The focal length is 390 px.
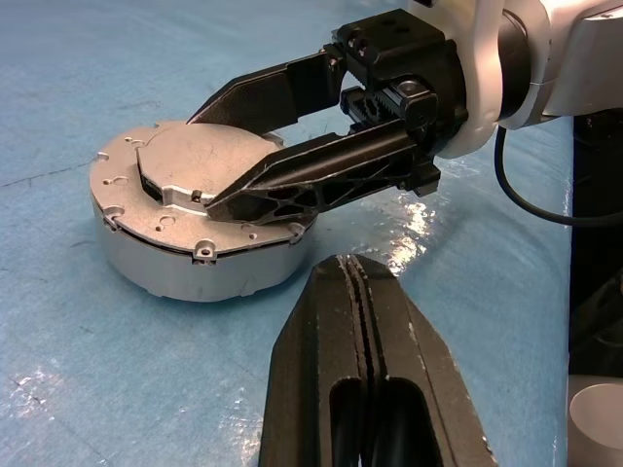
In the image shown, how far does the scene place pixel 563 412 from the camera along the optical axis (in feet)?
0.505

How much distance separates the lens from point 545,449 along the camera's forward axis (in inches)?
5.52

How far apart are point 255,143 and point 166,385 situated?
10.0cm

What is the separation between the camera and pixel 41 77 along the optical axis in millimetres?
276

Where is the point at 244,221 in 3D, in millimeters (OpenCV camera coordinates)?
(-24, -5, 139)

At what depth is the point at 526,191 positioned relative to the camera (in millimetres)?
284

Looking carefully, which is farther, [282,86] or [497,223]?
[497,223]

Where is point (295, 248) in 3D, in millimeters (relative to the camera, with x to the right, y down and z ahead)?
(-6, 5, 149)

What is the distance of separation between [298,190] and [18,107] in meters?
0.223

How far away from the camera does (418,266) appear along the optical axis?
201mm

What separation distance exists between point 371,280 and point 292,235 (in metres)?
0.065

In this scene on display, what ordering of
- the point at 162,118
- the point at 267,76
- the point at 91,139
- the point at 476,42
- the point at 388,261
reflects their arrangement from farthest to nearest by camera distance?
the point at 162,118 > the point at 91,139 > the point at 388,261 > the point at 267,76 > the point at 476,42

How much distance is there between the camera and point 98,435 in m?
0.116

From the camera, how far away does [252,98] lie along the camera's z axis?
6.58 inches

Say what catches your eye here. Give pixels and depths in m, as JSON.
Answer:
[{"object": "motor housing", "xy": [186, 264], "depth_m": 0.133}]

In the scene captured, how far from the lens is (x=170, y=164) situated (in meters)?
0.147

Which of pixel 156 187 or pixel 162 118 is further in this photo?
pixel 162 118

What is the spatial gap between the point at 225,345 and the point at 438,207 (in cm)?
16.3
